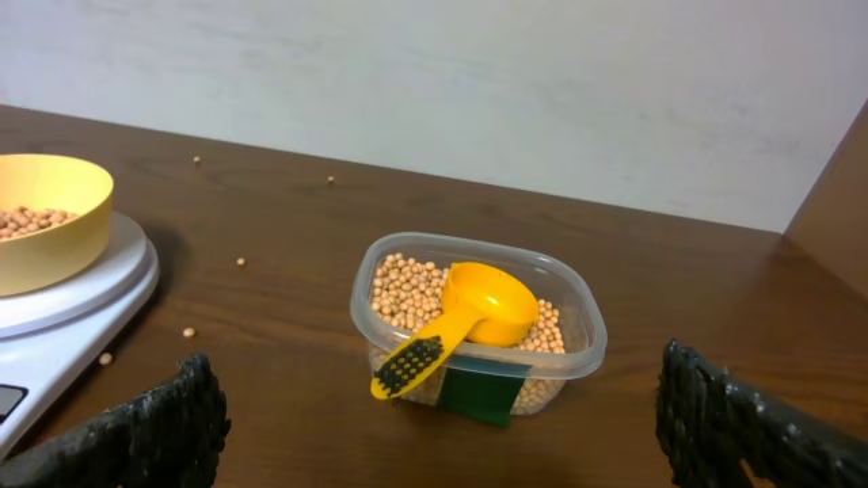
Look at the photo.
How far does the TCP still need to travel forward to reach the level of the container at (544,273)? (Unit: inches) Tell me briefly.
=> 8.6in ahead.
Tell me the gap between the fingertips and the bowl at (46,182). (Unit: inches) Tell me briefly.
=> Roughly 14.0in.
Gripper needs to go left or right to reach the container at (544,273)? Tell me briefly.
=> Right, judging by the image.
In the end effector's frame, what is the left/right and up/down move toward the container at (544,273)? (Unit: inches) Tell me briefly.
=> It's 3.3in to the right and 3.4in down.
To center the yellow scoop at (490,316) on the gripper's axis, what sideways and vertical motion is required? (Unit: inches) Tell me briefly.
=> Shift 1.4in to the right and 3.1in down.
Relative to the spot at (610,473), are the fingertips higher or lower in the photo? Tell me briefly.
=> The fingertips are higher in the photo.
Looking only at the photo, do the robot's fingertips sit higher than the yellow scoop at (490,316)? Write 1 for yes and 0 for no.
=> 0.
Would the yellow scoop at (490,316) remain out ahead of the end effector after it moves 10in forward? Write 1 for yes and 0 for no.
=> 0
